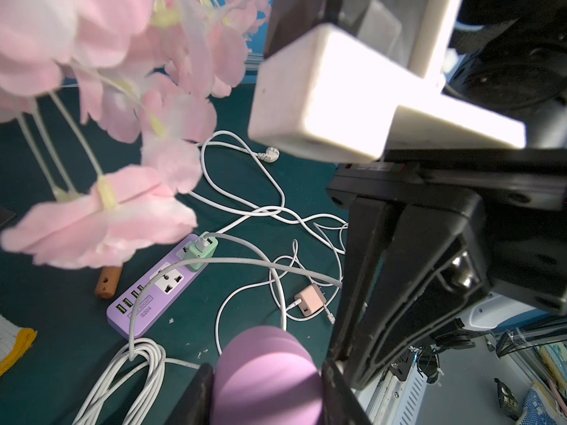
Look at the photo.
How far is the spot at pixel [416, 290] from where the picture was taken? (in inches) Just the number.

3.7

please estimate depth for the spot at pixel [117, 304]
(in inches) Just the number.

10.4

Can you estimate how far the spot at pixel [416, 290] is from the spot at pixel [289, 260]? (in inches) Just the number.

14.9

Which has more distance from the camera: the spot at pixel [194, 305] or the spot at pixel [465, 302]?

spot at pixel [194, 305]

For this image, is the spot at pixel [289, 260] less than 13 inches away from the camera? Reply YES or NO.

NO

Can you tell how far the spot at pixel [326, 296] is from the camera? (in inches) Just the number.

18.3

